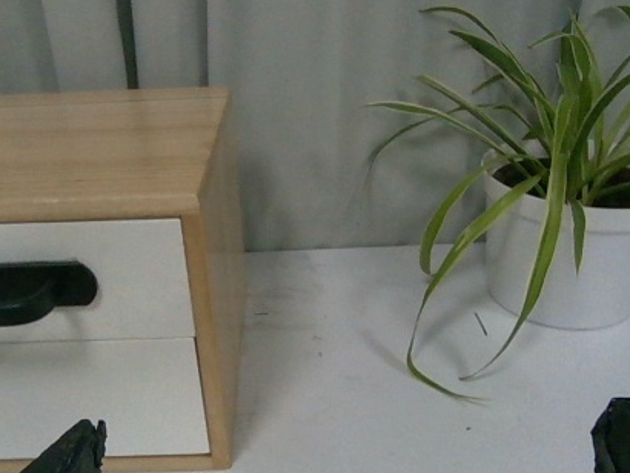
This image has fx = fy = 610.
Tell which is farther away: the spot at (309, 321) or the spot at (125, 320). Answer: spot at (309, 321)
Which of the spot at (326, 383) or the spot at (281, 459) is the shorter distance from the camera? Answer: spot at (281, 459)
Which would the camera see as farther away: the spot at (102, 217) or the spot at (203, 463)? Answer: spot at (203, 463)
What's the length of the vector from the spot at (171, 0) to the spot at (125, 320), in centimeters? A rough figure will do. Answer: 33
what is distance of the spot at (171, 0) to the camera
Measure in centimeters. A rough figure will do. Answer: 56
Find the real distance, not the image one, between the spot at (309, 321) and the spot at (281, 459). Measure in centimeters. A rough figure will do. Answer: 18
